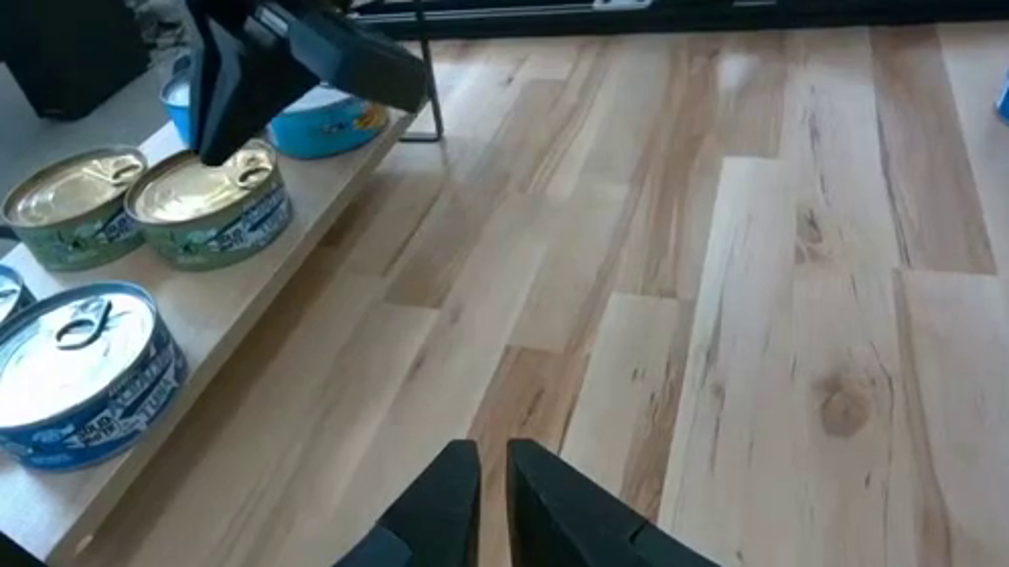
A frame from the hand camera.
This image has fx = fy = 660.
What's the depth to the gold-lidded tin seen at column 211, row 211? (in cm)
Answer: 33.3
Check whether the gold-lidded tin seen at column 211, row 211 measures more than 5 cm from side to side.
Answer: Yes.
what is distance of the blue-labelled tin seen at column 75, row 373 to the camera
(in cm)
Answer: 26.6
